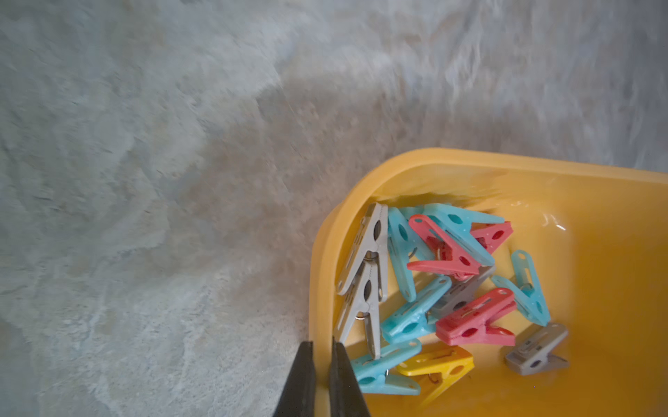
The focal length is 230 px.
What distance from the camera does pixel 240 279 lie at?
141 mm

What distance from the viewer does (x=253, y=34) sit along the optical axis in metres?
0.131

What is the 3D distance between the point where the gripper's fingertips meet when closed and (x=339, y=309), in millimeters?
40

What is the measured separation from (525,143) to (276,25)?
0.192 m

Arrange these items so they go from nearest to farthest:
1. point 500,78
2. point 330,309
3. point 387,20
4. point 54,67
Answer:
point 330,309 < point 54,67 < point 387,20 < point 500,78

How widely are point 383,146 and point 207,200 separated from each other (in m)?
0.113

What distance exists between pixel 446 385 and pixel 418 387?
0.021 m

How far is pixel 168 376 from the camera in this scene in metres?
0.136

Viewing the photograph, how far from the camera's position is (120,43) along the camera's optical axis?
0.387ft

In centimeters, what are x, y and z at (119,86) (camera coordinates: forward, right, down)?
(12.0, -10.6, -6.2)

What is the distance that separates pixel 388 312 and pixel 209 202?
0.124m

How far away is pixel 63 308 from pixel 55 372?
1.32 inches

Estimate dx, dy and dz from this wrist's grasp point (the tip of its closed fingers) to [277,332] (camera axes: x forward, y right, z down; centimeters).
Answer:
(5.3, -3.1, 1.9)

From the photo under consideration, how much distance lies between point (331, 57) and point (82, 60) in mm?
127

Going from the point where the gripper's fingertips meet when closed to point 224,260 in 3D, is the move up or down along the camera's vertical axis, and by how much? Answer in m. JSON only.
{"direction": "up", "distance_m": 0.026}

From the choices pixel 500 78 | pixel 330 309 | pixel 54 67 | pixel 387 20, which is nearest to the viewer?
pixel 330 309

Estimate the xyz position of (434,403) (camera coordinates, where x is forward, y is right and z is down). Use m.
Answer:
(0.150, 0.070, 0.114)

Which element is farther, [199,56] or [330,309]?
[199,56]

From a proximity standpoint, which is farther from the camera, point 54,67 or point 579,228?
point 579,228

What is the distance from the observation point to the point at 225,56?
0.424 ft

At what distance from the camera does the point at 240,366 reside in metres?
0.145

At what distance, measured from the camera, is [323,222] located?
0.483ft

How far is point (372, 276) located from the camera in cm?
13.3

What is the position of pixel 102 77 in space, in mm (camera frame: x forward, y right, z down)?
(118, -113, -66)

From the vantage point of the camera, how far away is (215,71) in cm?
12.9

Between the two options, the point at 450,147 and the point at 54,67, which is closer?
the point at 54,67

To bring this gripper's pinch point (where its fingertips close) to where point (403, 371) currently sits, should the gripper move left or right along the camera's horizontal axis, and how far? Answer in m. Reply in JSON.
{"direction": "right", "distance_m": 0.047}
